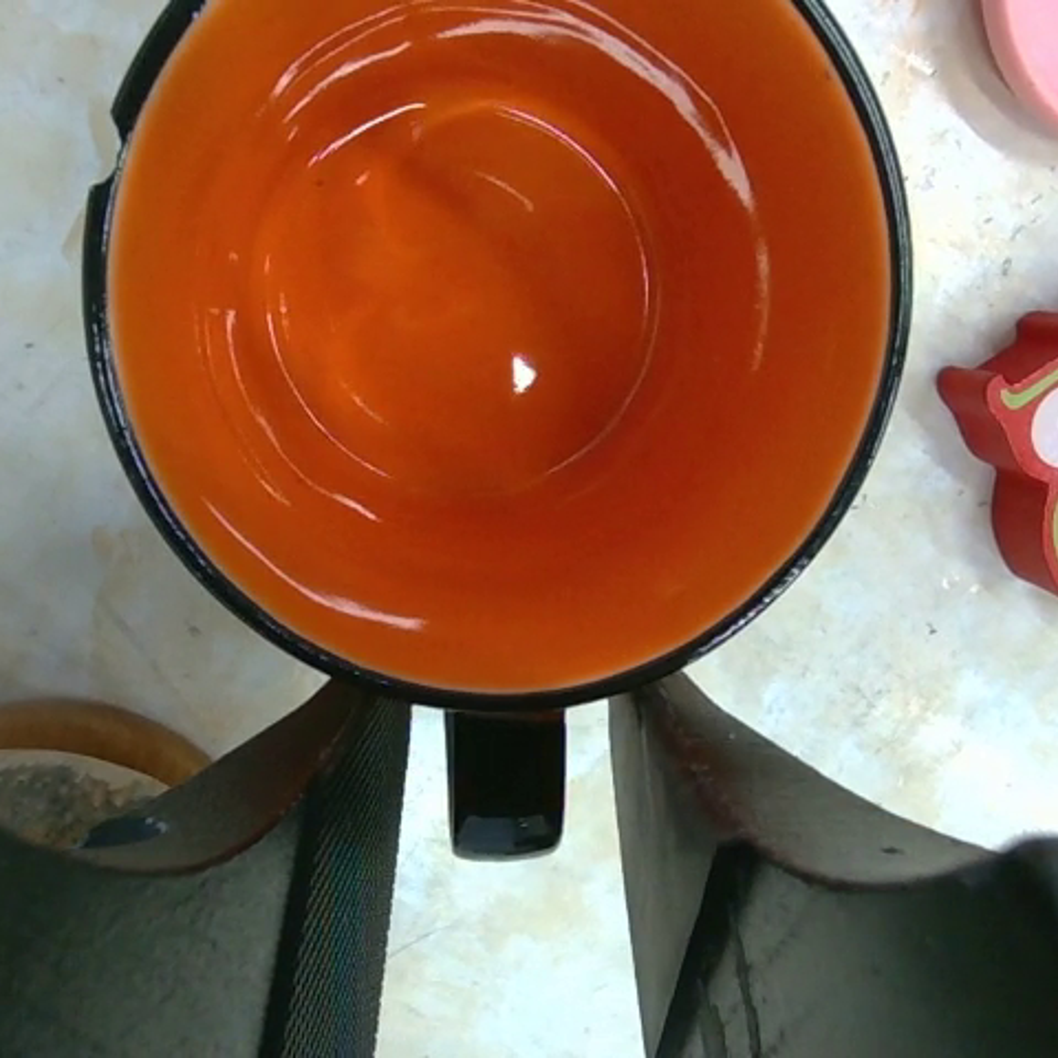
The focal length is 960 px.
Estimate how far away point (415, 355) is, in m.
0.138
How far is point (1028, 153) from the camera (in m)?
0.194
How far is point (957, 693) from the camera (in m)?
0.224
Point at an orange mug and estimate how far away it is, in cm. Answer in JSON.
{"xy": [497, 232], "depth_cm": 13.6}
